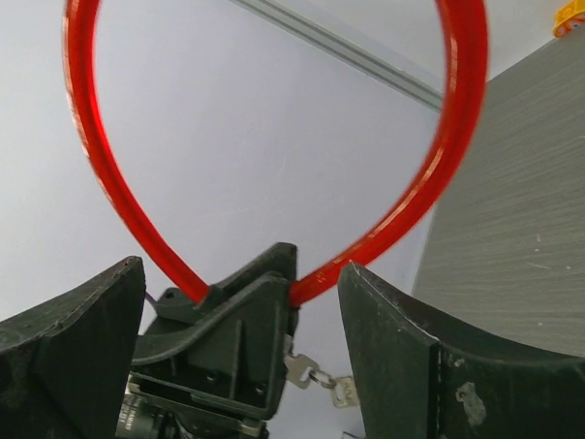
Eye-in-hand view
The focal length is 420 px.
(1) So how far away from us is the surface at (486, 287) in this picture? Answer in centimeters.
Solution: It's about 62.0 cm away.
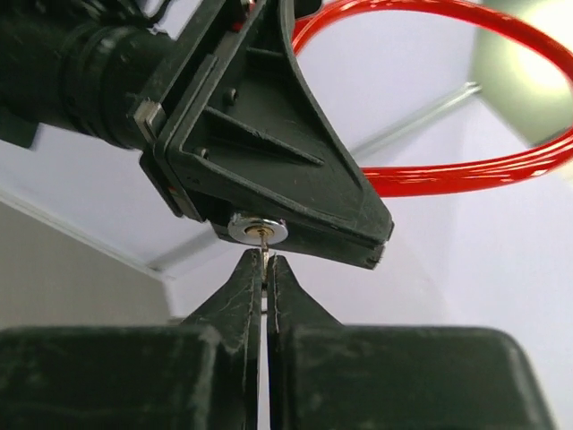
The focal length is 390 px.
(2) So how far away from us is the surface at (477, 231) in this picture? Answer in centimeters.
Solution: It's about 85.7 cm away.
